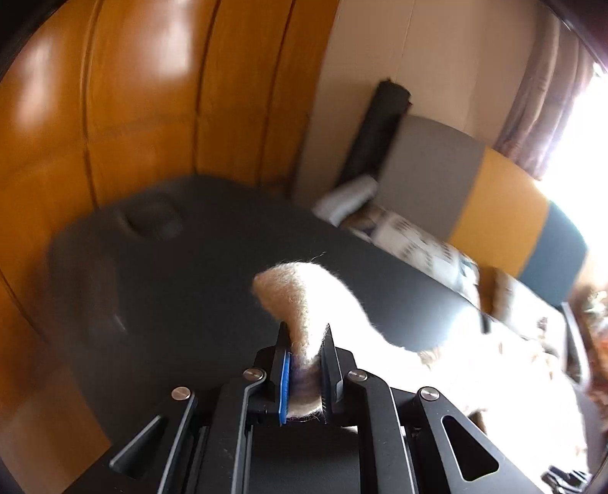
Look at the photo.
Identify whichever of the dark table at pixel [188, 266] and the dark roll at pixel [380, 128] lies farther from the camera.
A) the dark roll
B) the dark table
A) the dark roll

i need the depth for the spot at [375, 300]
A) 726 millimeters
B) 1545 millimeters
C) 341 millimeters
C) 341 millimeters

What depth would a depth sensor at the camera report for the spot at [350, 87]?
A) 491 millimeters
B) 1023 millimeters
C) 2130 millimeters
D) 236 millimeters
B) 1023 millimeters

Along the viewing direction, how far away is the spot at [368, 150]?
A) 926 millimeters
B) 394 millimeters
C) 604 millimeters
D) 1420 millimeters
A) 926 millimeters

How much is the distance from the spot at [404, 297] to the dark table at pixel [188, 266]?
A) 227 millimeters
B) 150 millimeters
C) 345 millimeters
D) 524 millimeters
C) 345 millimeters

Which one is closer up, the spot at [442, 222] or the spot at [404, 297]?
A) the spot at [404, 297]
B) the spot at [442, 222]
A) the spot at [404, 297]

